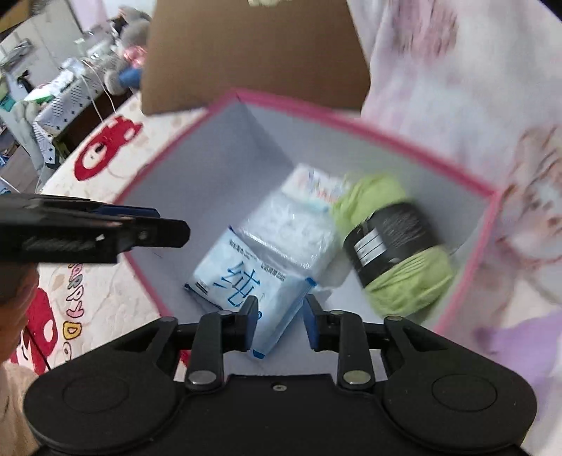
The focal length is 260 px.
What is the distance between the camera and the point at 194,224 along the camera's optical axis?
1.054 feet

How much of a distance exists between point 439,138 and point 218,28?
0.385 m

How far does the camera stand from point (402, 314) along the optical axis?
0.172 metres

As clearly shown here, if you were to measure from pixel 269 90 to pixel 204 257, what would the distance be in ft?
0.893

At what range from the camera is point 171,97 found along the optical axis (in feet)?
1.526

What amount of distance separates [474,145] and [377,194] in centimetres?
10.2

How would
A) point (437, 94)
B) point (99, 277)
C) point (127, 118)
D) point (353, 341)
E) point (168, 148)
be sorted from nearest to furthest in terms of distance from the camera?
point (353, 341)
point (437, 94)
point (168, 148)
point (99, 277)
point (127, 118)

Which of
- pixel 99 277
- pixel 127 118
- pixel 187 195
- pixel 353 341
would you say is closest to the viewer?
pixel 353 341

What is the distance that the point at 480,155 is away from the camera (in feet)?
0.530

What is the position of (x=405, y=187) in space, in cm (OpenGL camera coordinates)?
(10.7, 4.7, -20.0)

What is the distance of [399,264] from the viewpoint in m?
0.167

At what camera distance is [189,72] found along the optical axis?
40.0 centimetres

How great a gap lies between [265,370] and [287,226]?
0.139m

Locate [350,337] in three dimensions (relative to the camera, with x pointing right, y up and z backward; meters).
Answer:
(0.023, -0.031, -0.079)

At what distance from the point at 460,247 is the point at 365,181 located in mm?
103

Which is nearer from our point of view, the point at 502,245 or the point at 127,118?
the point at 502,245

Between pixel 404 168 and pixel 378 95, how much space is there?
9.5 cm

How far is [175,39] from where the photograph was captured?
0.379m

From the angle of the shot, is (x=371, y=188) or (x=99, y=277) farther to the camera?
(x=99, y=277)

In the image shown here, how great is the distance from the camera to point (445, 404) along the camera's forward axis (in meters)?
0.040

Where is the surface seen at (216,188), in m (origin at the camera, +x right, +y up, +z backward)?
(-0.081, 0.071, -0.326)

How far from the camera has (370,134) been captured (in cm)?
18.8

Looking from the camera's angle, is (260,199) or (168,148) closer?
(168,148)
